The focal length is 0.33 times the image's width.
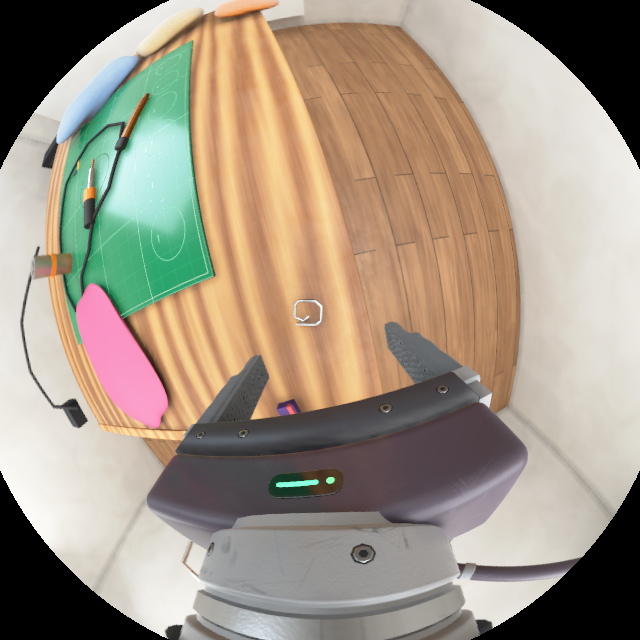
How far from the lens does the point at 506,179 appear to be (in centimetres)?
76.5

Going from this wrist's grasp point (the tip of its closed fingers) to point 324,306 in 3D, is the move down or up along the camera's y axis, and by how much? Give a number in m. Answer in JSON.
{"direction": "up", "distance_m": 0.047}

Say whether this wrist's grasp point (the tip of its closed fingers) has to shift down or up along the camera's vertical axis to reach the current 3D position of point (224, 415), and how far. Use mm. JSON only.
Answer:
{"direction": "down", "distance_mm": 25}

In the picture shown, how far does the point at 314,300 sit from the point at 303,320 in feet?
0.103

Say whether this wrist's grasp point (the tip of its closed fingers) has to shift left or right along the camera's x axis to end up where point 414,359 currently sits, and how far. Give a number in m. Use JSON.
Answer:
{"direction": "right", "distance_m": 0.051}

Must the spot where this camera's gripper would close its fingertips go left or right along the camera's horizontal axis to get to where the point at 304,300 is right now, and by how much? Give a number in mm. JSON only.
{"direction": "left", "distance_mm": 25}

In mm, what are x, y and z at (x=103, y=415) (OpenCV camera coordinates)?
(-686, 302, 372)

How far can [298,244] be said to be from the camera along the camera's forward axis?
0.882 feet

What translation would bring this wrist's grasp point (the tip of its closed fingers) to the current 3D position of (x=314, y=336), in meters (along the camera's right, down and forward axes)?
(-0.012, -0.005, 0.116)

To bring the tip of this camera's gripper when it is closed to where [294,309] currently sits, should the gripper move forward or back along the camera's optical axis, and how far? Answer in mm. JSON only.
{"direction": "forward", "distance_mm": 103}

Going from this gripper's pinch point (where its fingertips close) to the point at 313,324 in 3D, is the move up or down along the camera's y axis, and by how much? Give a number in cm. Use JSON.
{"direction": "up", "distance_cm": 2.2}

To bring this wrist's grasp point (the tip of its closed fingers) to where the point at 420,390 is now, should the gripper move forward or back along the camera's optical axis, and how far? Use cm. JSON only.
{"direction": "back", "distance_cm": 11.9}

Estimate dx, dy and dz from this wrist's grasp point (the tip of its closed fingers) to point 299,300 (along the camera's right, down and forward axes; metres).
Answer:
(-0.031, -0.054, 0.100)

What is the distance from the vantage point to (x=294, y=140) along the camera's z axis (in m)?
0.229

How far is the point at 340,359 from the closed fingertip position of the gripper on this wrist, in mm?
131

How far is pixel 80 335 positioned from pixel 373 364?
2.315 ft

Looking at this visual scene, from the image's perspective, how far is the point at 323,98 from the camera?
2.435 ft

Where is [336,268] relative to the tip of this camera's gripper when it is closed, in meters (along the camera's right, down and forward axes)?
(0.018, -0.096, 0.093)

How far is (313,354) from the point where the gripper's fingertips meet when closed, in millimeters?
125
